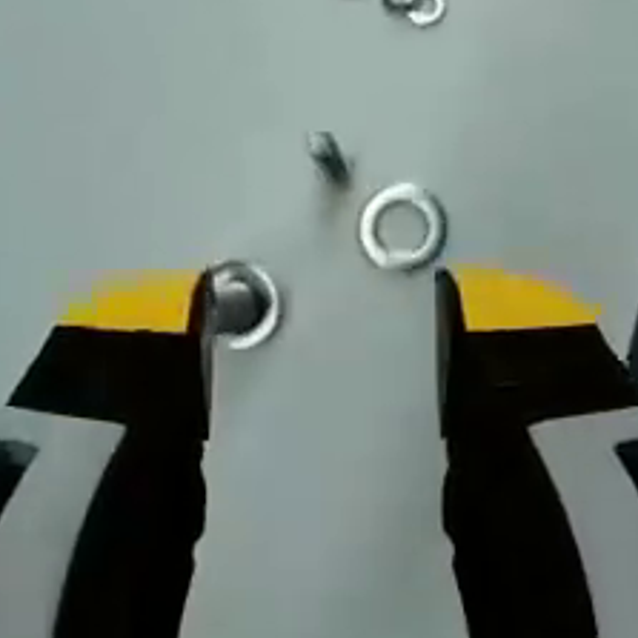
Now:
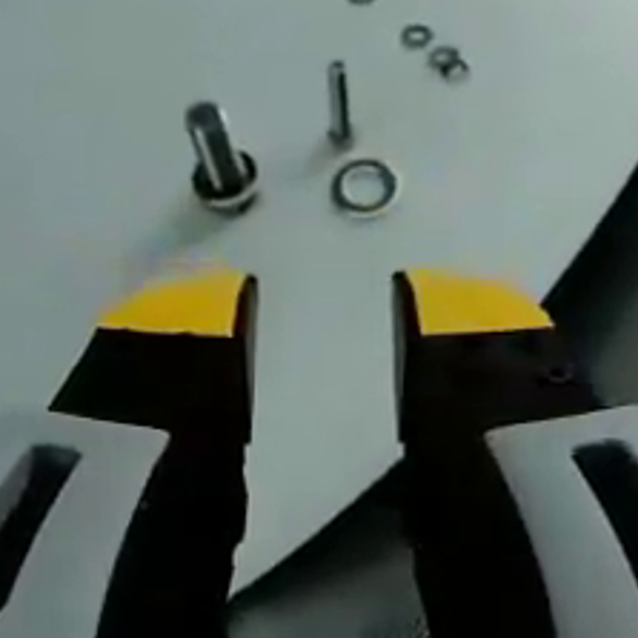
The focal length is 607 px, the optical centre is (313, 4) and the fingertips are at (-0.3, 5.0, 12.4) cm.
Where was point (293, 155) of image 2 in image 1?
[291, 223]
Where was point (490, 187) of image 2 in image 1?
[536, 151]
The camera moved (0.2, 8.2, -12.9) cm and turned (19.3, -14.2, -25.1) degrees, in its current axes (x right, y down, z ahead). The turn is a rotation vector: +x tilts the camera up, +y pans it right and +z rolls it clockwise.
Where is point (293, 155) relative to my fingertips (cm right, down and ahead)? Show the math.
Same point in image 1: (291, 223)
Lens distortion: small
Without the rotation = (291, 223) rotated by (-19.3, 14.2, 25.1) degrees = (288, 488)
Disparity in y = 488 - 155 = 333 px
Pixels from centre = 488 - 4 = 484 px
Depth = (focal length * move down - pixels from centre * move ahead) / disparity = (607 * 8.2 - 484 * (-12.9)) / 333 = (4977.4 - (-6243.6)) / 333 = 11221 / 333 = 33.7 cm
Right of the camera: about -1.2 cm
Down from the camera: about 8.6 cm
From the fingertips = (right, down, depth) - fingertips = (-1.2, 8.6, 33.7) - (-0.3, 5.0, 12.4) = (-0.9, 3.6, 21.3) cm
Between the fingers? no
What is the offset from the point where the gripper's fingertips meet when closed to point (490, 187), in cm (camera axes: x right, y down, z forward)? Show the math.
Same point in image 1: (536, 151)
Lens distortion: noticeable, but triangulation still works here
Without the rotation = (536, 151) rotated by (-19.3, 14.2, 25.1) degrees = (620, 589)
Disparity in y = 589 - 187 = 402 px
Pixels from centre = 589 - 4 = 585 px
Depth = (focal length * move down - pixels from centre * move ahead) / disparity = (607 * 8.2 - 585 * (-12.9)) / 402 = (4977.4 - (-7546.5)) / 402 = 12523.9 / 402 = 31.2 cm
Right of the camera: about 9.6 cm
Down from the camera: about 10.0 cm
From the fingertips = (right, down, depth) - fingertips = (9.6, 10.0, 31.2) - (-0.3, 5.0, 12.4) = (9.9, 5.0, 18.8) cm
Between the fingers? no
